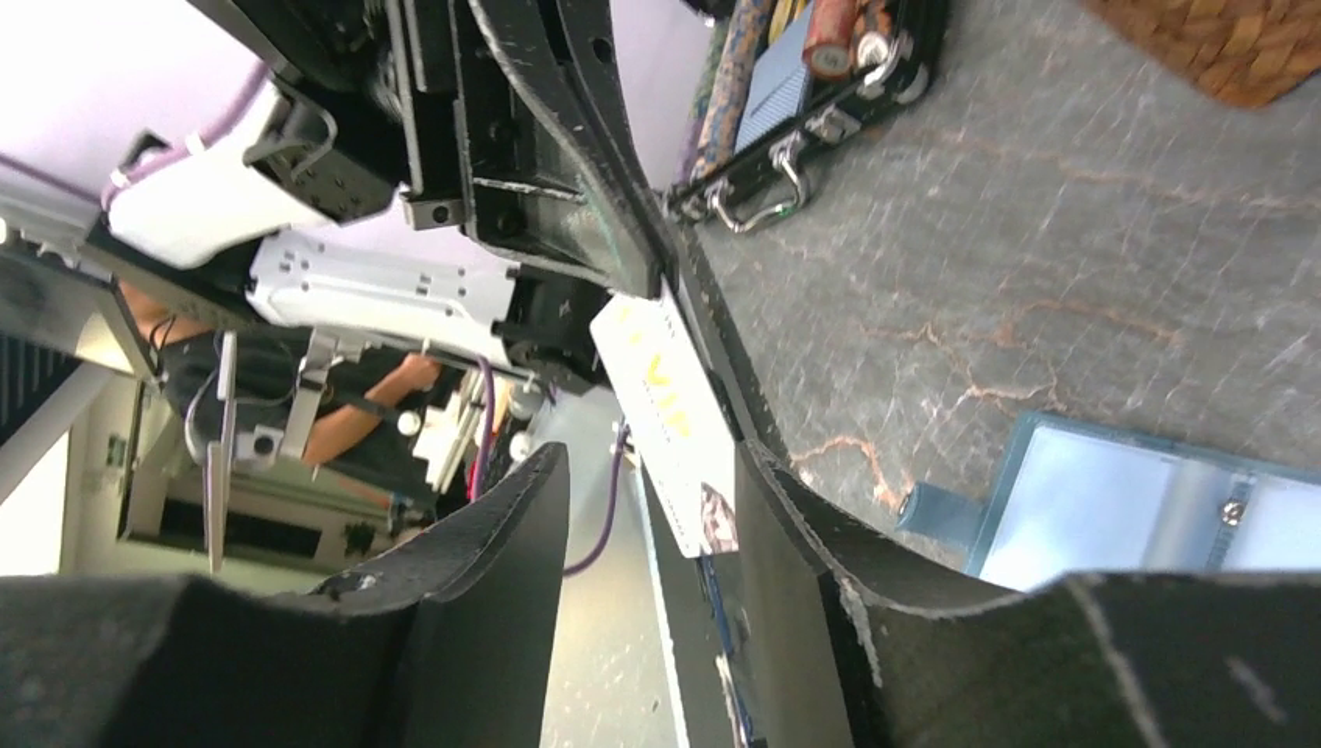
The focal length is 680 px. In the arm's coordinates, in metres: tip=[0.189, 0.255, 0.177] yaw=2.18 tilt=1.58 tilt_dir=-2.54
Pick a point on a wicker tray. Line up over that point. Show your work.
Wicker tray: pixel (1240, 45)
Going straight down, the gripper lands at: (1110, 599)
Error right in the picture ≈ 0.120 m
Error up in the picture ≈ 0.126 m
Picture right, in the arm's axes = (cos(yaw), sin(yaw)) = (cos(2.18), sin(2.18)) = (-0.572, 0.820)
Picture up, in the arm's axes = (-sin(yaw), cos(yaw)) = (-0.820, -0.572)
Move = error right × picture right + error up × picture up = 0.120 × (-0.572, 0.820) + 0.126 × (-0.820, -0.572) = (-0.172, 0.026) m
New position = tip + move = (0.189, 0.255) + (-0.172, 0.026) = (0.017, 0.281) m
Distance to move = √((-0.172)² + 0.026²) = 0.174 m
Already lined up (within 0.02 m)? 0.174 ≥ 0.02, so no
